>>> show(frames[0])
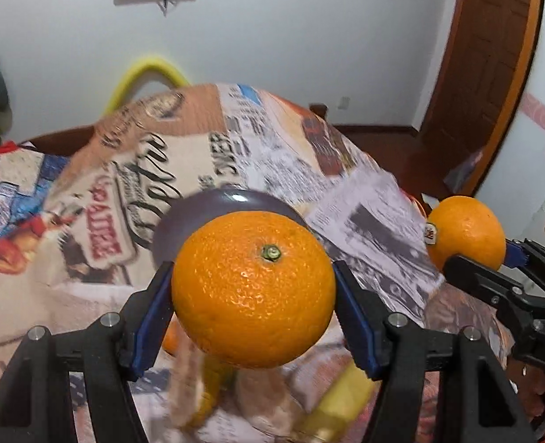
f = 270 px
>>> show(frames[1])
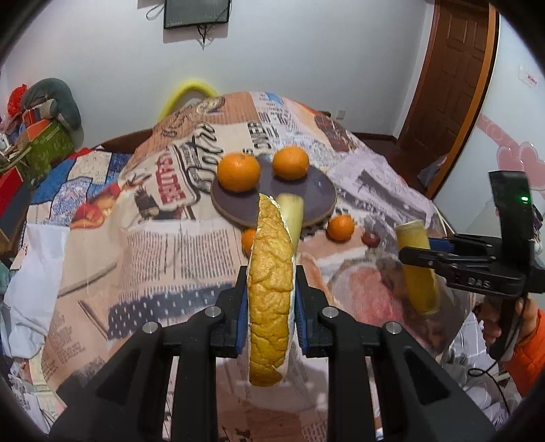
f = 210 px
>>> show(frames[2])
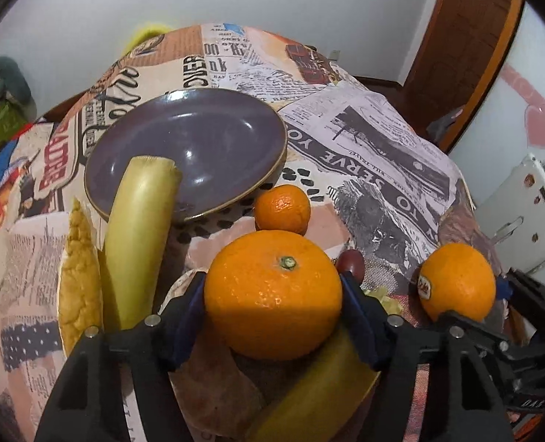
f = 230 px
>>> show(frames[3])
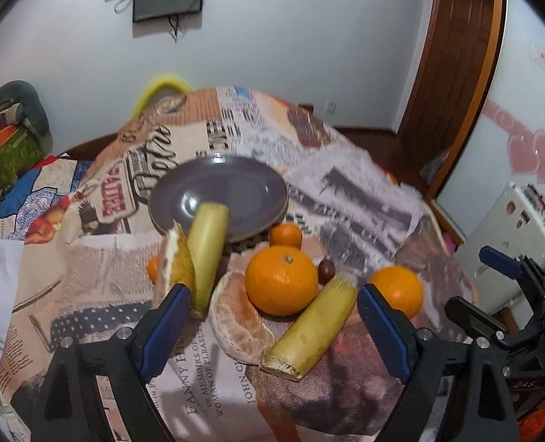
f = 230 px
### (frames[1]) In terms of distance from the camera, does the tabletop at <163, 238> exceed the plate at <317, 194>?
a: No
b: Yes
a

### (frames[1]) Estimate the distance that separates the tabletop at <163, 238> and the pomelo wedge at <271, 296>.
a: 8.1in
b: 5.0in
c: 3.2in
a

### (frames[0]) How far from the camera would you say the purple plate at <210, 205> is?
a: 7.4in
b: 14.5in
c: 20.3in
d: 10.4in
b

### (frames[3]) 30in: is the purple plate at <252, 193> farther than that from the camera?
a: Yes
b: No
b

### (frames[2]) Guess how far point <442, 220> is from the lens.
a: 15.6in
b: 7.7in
b

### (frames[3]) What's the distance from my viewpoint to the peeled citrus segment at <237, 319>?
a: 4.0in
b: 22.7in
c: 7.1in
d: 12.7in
c

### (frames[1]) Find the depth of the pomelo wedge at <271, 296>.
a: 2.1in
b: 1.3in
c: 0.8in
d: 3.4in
d

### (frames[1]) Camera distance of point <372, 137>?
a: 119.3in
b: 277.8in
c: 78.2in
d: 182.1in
c

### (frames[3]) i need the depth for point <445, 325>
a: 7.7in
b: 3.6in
a

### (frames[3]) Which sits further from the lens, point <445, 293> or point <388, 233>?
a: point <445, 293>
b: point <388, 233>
b

